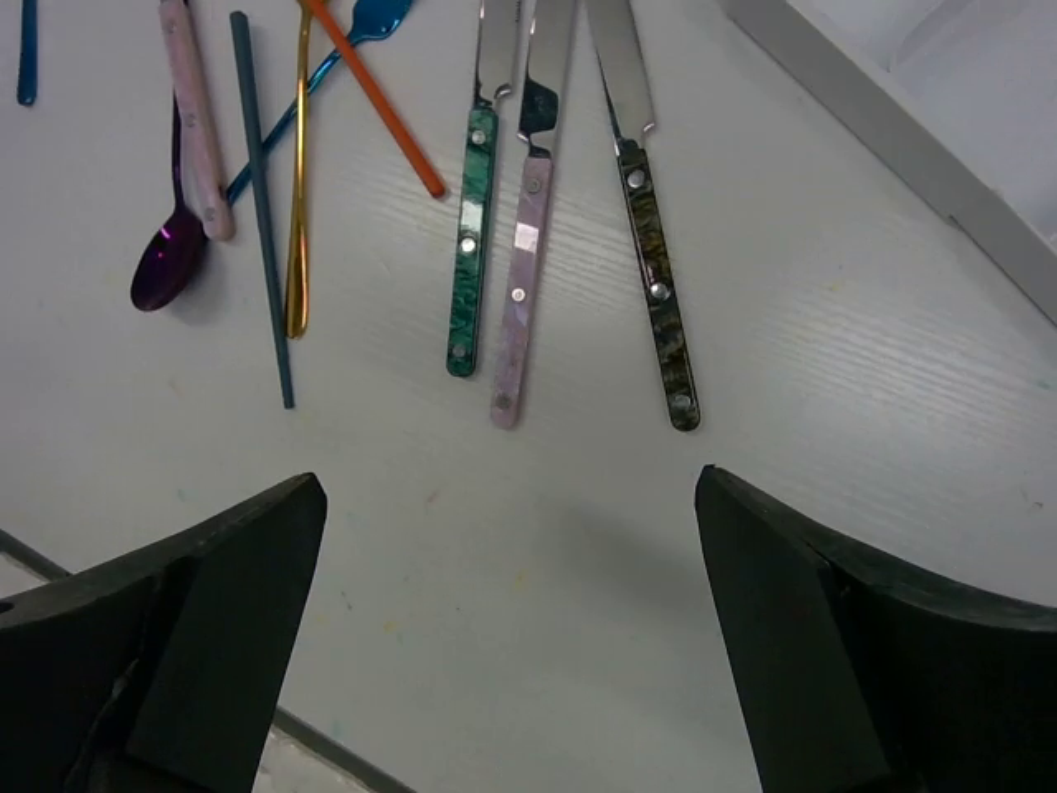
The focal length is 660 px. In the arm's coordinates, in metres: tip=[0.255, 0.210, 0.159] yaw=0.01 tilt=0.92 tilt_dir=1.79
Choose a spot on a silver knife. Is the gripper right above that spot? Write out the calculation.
Silver knife: at (615, 33)
Where the gripper would land: (601, 451)
Error right in the image: about 0.010 m
Error up in the image: about 0.172 m
Image right, in the arm's axes = (cos(yaw), sin(yaw)) = (cos(0.01), sin(0.01)) = (1.000, 0.010)
Image up, in the arm's axes = (-sin(yaw), cos(yaw)) = (-0.010, 1.000)
Move = error right * image right + error up * image up = 0.010 * (1.000, 0.010) + 0.172 * (-0.010, 1.000) = (0.008, 0.172) m
Target = tip + move = (0.255, 0.210) + (0.008, 0.172) = (0.263, 0.382) m
Length of the move = sqrt(0.008^2 + 0.172^2) = 0.172 m
Lined up (within 0.02 m)? 0.172 >= 0.02, so no
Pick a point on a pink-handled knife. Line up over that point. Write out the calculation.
Pink-handled knife: at (177, 28)
Where the gripper would land: (601, 451)
Error right in the image: about -0.196 m
Error up in the image: about 0.199 m
Image right, in the arm's axes = (cos(yaw), sin(yaw)) = (cos(0.01), sin(0.01)) = (1.000, 0.010)
Image up, in the arm's axes = (-sin(yaw), cos(yaw)) = (-0.010, 1.000)
Move = error right * image right + error up * image up = -0.196 * (1.000, 0.010) + 0.199 * (-0.010, 1.000) = (-0.198, 0.197) m
Target = tip + move = (0.255, 0.210) + (-0.198, 0.197) = (0.057, 0.407) m
Length of the move = sqrt((-0.198)^2 + 0.197^2) = 0.279 m
Already lined up (within 0.02 m)? 0.279 >= 0.02, so no
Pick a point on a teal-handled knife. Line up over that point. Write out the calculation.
Teal-handled knife: at (471, 246)
Where the gripper would land: (601, 451)
Error right in the image: about -0.054 m
Error up in the image: about 0.088 m
Image right, in the arm's axes = (cos(yaw), sin(yaw)) = (cos(0.01), sin(0.01)) = (1.000, 0.010)
Image up, in the arm's axes = (-sin(yaw), cos(yaw)) = (-0.010, 1.000)
Move = error right * image right + error up * image up = -0.054 * (1.000, 0.010) + 0.088 * (-0.010, 1.000) = (-0.055, 0.087) m
Target = tip + move = (0.255, 0.210) + (-0.055, 0.087) = (0.200, 0.297) m
Length of the move = sqrt((-0.055)^2 + 0.087^2) = 0.103 m
Already lined up (within 0.02 m)? 0.103 >= 0.02, so no
